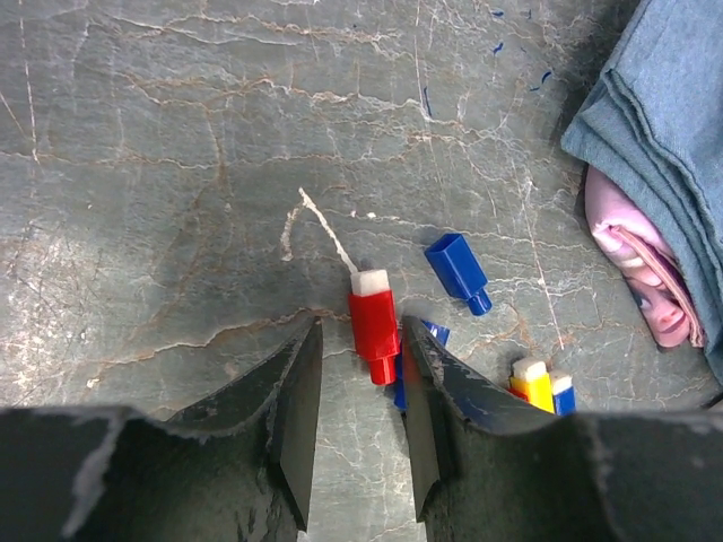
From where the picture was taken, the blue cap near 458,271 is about 6.5 in away.
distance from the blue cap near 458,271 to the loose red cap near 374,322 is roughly 1.5 in
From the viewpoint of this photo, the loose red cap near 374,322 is 6.0 in away.
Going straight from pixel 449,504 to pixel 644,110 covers 6.3 in.
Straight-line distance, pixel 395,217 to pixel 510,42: 3.6 in.
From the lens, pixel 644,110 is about 6.3 in away.
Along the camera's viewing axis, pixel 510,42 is 7.2 in out.
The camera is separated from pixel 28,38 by 4.6 in.
